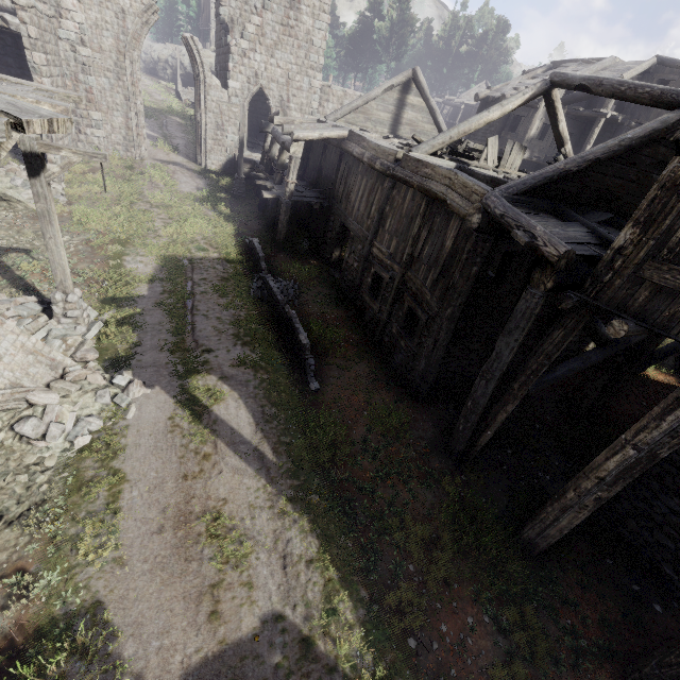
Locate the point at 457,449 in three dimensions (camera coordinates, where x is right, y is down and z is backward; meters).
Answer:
(3.05, 2.86, -8.84)

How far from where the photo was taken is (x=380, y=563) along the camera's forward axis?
6586 mm

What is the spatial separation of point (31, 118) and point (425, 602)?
840 centimetres

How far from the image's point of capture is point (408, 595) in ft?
20.1

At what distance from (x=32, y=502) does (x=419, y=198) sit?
37.6 ft

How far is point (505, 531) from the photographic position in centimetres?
704

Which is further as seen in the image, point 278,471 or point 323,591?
point 278,471

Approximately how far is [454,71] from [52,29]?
241 ft

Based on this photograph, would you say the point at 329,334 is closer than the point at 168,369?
No

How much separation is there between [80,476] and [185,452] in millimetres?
1853

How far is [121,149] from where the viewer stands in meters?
21.0

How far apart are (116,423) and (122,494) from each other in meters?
1.77

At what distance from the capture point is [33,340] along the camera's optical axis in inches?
299

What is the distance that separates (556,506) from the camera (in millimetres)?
6789

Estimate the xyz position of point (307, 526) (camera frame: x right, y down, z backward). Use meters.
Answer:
(-0.64, 3.69, -6.73)

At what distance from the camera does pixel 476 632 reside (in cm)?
601

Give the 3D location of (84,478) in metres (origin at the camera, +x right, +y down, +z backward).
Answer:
(-4.89, 2.65, -6.51)

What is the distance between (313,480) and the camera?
7.57m

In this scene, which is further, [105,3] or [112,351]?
[105,3]

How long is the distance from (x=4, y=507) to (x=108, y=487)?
5.21ft

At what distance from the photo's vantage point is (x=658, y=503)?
23.6ft

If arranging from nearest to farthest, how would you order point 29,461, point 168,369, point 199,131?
point 29,461
point 168,369
point 199,131

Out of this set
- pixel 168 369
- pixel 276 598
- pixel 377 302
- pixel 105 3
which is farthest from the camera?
pixel 105 3
